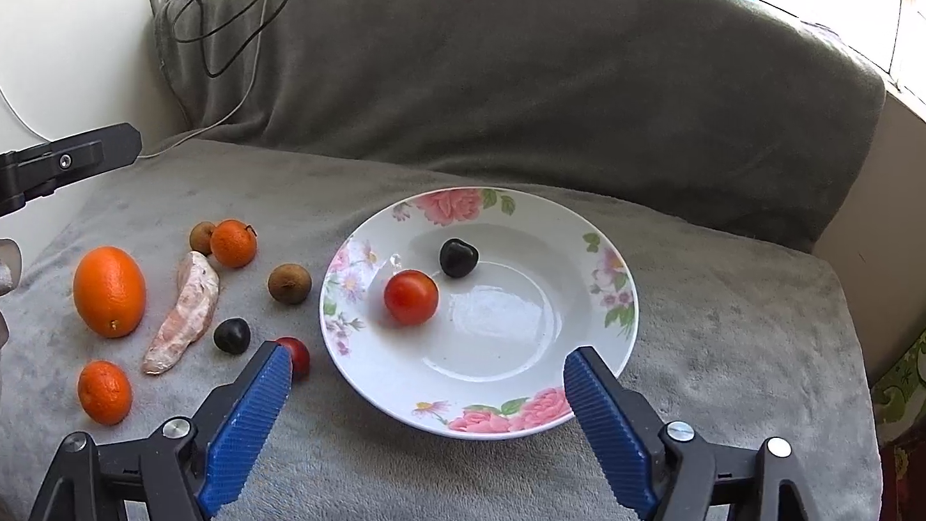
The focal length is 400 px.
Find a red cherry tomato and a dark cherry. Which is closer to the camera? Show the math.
Red cherry tomato: at (411, 297), depth ≈ 21.1 cm
Dark cherry: at (457, 259), depth ≈ 24.9 cm
Comparison: 21.1 < 24.9
Closer: red cherry tomato
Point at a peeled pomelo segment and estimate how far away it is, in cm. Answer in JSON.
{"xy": [186, 312], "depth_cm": 22.3}
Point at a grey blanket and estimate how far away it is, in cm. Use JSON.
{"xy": [486, 510], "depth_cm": 14.8}
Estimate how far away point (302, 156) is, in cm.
38.6
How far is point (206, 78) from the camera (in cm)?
42.4
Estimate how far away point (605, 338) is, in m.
0.19
